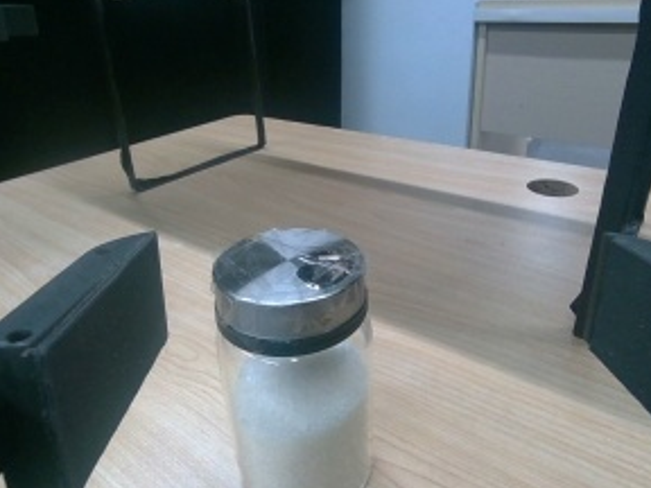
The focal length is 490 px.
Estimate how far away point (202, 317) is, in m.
0.399
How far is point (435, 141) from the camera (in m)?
2.059
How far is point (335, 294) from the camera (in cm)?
19.1
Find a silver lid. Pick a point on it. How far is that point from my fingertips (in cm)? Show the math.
Where the fingertips would meet: at (370, 250), depth ≈ 11.2 cm
Silver lid: at (288, 292), depth ≈ 19.1 cm
Forward = object depth - fingertip depth = 19.1 - 11.2 = 7.9 cm
Right of the fingertips ≈ -2.6 cm
Down from the fingertips ≈ 2.1 cm
Distance = √(forward² + right² + down²) = √(7.9² + (-2.6)² + 2.1²) = 8.6 cm
